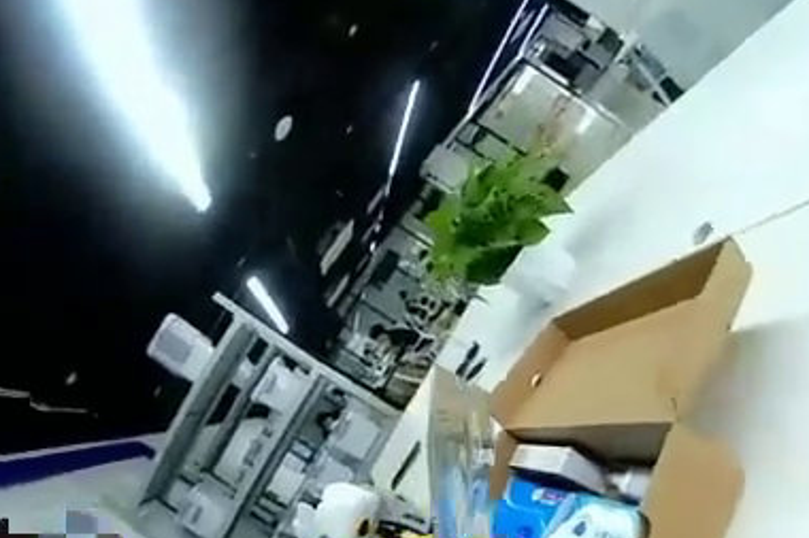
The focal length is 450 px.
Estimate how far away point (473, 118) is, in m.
5.14
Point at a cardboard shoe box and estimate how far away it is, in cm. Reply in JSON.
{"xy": [605, 383], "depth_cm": 40.0}
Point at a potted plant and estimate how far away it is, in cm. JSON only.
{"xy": [501, 207], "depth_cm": 76.5}
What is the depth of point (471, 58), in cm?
489.3
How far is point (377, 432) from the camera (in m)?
2.46
